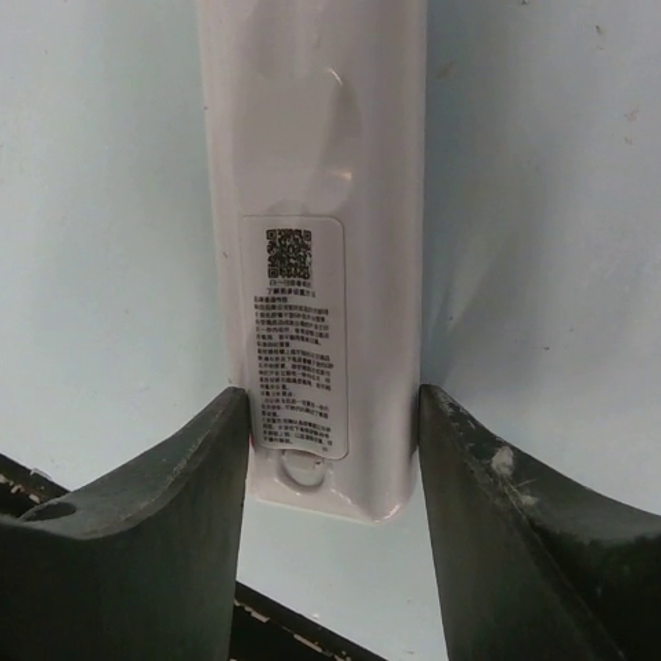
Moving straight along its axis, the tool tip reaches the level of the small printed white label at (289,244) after 0.012 metres.
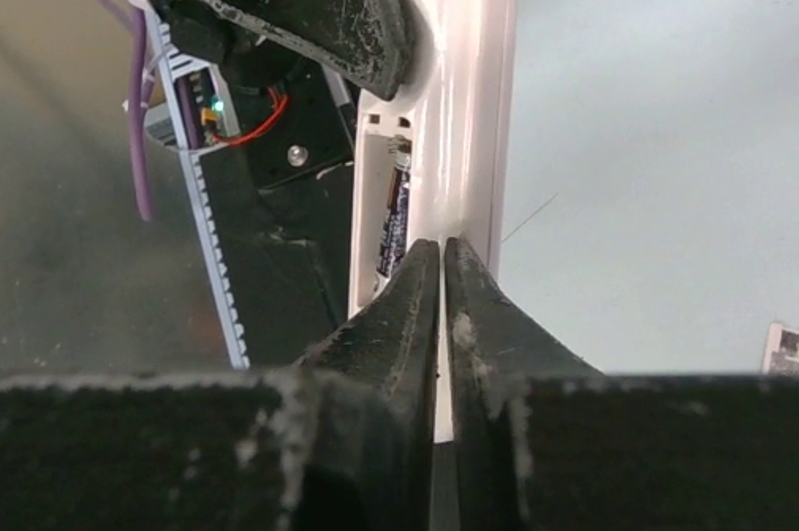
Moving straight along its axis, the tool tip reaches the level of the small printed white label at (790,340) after 0.095 metres.
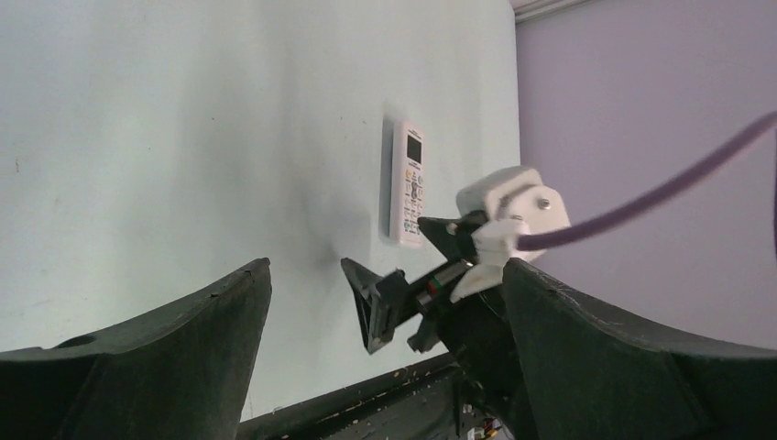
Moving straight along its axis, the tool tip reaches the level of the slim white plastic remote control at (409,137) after 0.254 metres.
